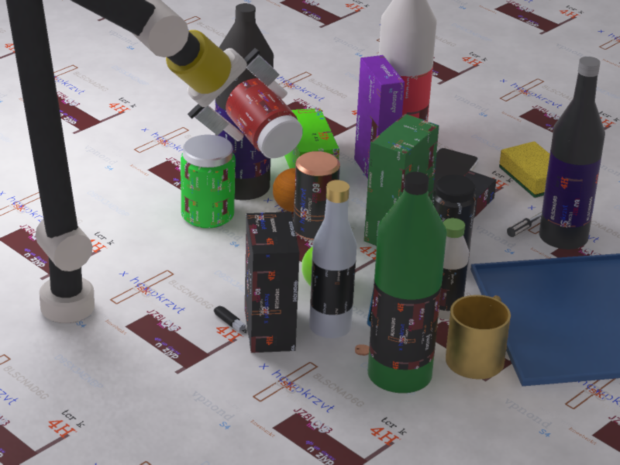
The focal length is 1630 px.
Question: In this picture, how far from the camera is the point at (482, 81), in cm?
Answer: 291 centimeters

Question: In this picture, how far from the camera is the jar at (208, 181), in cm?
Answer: 243 centimeters

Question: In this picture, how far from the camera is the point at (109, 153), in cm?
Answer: 266 centimeters

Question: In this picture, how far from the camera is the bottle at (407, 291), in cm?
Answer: 208 centimeters

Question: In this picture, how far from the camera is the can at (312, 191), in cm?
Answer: 242 centimeters

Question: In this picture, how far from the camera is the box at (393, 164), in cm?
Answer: 237 centimeters

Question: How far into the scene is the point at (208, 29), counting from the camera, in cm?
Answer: 304 centimeters

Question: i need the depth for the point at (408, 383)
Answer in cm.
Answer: 217 centimeters

